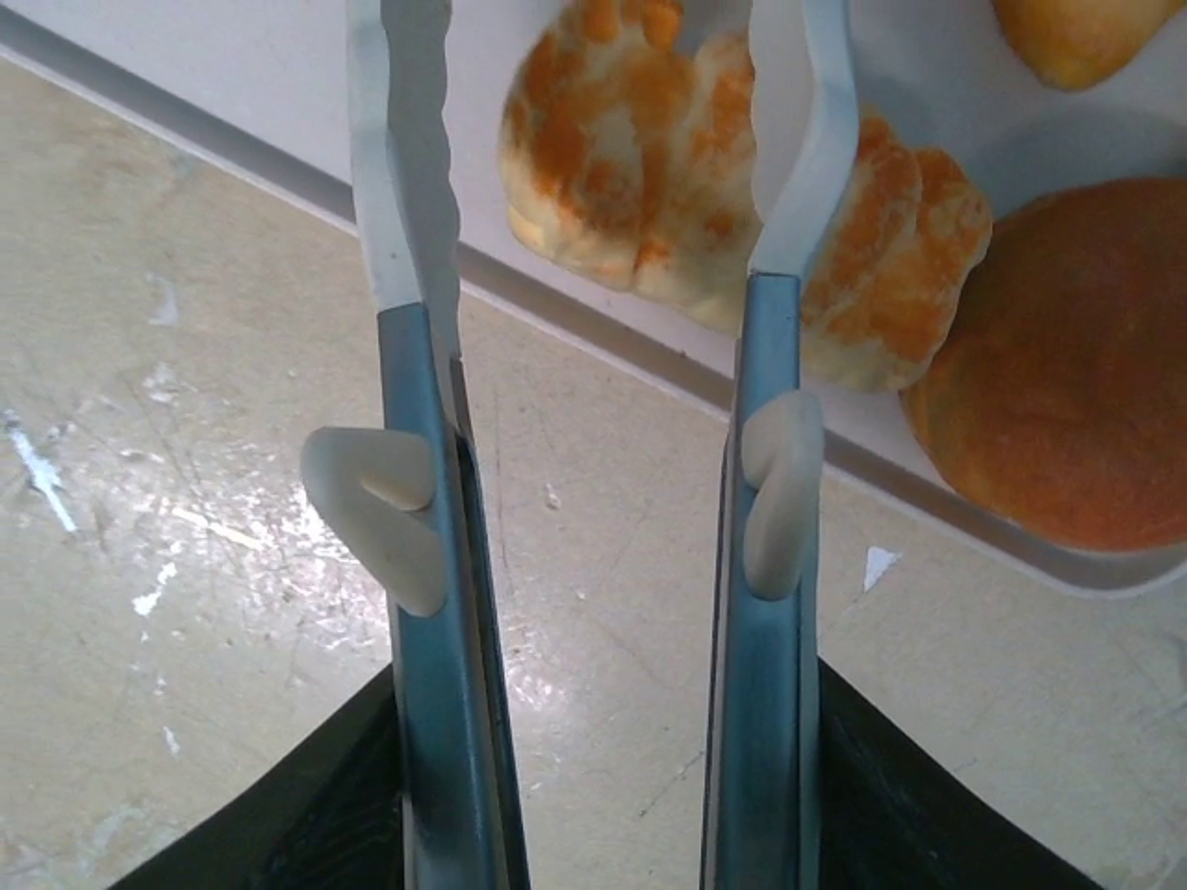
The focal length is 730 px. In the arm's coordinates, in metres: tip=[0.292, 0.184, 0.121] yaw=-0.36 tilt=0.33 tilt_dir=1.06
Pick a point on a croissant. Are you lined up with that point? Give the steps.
Croissant: at (631, 186)
Going straight down, the gripper lands at: (587, 492)
Gap right in the picture ≈ 0.009 m
Gap up in the picture ≈ 0.075 m
Picture right, in the arm's axes = (cos(yaw), sin(yaw)) = (cos(-0.36), sin(-0.36)) = (0.936, -0.352)
Picture up, in the arm's axes = (-sin(yaw), cos(yaw)) = (0.352, 0.936)
Move = gap right · picture right + gap up · picture up = 0.009 · (0.936, -0.352) + 0.075 · (0.352, 0.936) = (0.035, 0.067) m
Target = tip + move = (0.292, 0.184) + (0.035, 0.067) = (0.327, 0.251) m
Length of the move = √(0.035² + 0.067²) = 0.076 m
Lined up (within 0.02 m)? 0.076 ≥ 0.02, so no
